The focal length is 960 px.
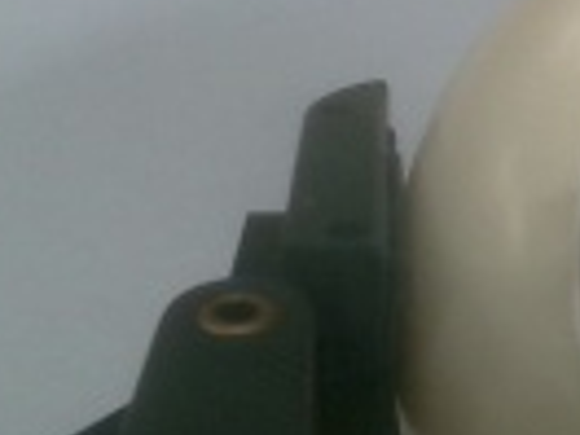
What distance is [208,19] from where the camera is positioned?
8.57 inches

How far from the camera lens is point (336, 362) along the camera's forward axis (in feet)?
0.259

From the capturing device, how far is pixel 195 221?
199 millimetres

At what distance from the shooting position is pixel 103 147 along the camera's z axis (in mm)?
202

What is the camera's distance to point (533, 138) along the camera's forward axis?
0.295 ft

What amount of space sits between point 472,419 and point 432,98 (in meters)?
0.145

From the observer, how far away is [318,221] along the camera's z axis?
82 millimetres

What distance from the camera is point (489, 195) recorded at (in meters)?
0.089

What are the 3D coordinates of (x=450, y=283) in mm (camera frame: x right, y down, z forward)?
(15, 6, 86)

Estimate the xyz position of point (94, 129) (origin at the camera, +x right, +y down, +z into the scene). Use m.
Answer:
(-0.041, -0.019, 0.204)

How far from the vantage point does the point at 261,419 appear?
2.49 inches

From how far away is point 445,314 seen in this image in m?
0.085

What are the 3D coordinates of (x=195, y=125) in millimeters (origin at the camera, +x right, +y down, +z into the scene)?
(-20, -20, 207)
